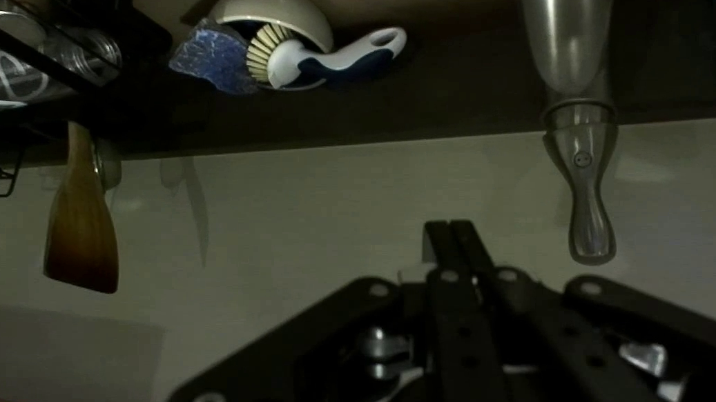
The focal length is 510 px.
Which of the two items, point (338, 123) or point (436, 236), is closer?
point (436, 236)

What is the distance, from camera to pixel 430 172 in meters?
0.508

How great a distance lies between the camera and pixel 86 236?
467 millimetres

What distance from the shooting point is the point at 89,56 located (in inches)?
19.37

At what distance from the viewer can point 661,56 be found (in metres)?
0.426

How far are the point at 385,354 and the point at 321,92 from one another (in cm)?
47.8

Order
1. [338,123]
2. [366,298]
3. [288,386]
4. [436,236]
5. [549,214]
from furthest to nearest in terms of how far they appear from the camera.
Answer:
[338,123] > [549,214] > [436,236] > [366,298] > [288,386]

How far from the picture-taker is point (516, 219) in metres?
0.457

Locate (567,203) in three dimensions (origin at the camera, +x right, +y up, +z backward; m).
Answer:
(0.184, -0.002, -0.444)

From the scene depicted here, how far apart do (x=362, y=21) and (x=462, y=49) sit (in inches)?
4.09

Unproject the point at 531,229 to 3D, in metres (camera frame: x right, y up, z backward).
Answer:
(0.154, -0.026, -0.449)

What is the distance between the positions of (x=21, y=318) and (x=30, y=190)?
199mm

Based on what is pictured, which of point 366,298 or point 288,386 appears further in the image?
point 366,298

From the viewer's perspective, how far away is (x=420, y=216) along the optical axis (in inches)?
19.58

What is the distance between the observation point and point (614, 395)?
7.8 cm

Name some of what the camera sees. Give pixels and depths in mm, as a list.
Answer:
- bowl (276, 9): 462 mm
- wooden spatula (82, 227): 468 mm

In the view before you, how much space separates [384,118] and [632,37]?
23.7 centimetres

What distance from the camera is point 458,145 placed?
19.84 inches
